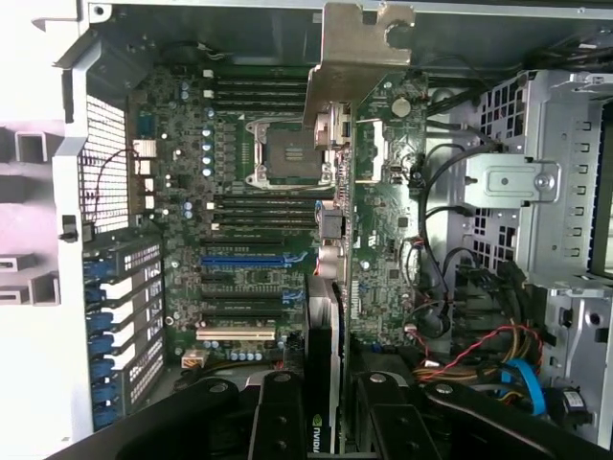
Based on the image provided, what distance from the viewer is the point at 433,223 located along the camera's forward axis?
429 mm

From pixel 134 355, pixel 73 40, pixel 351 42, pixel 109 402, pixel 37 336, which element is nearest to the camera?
pixel 351 42

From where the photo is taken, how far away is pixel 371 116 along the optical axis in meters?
0.404

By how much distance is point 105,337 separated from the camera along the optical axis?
303mm

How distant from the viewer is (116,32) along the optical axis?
0.912 feet

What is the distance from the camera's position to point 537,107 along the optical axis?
33.0cm

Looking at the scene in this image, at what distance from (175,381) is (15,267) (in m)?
0.214

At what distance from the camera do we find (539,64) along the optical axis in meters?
0.337

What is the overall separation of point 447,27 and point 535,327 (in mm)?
272

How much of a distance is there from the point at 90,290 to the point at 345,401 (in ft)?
0.780

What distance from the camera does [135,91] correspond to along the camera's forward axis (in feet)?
1.196

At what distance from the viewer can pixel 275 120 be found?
0.400m

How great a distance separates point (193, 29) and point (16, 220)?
0.302 meters

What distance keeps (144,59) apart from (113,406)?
303 millimetres

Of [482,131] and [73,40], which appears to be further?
[482,131]

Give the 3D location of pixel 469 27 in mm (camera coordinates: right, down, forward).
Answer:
(123, -155, 280)

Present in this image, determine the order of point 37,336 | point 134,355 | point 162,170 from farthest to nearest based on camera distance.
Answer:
point 37,336 > point 162,170 > point 134,355

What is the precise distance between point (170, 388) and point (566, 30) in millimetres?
466

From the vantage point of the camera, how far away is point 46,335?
0.439 metres

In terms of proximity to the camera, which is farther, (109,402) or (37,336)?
(37,336)

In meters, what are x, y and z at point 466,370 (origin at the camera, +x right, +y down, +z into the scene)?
(0.149, 0.126, 0.347)

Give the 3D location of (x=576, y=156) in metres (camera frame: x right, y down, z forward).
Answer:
(0.242, -0.070, 0.334)

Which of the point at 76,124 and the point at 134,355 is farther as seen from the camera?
the point at 134,355
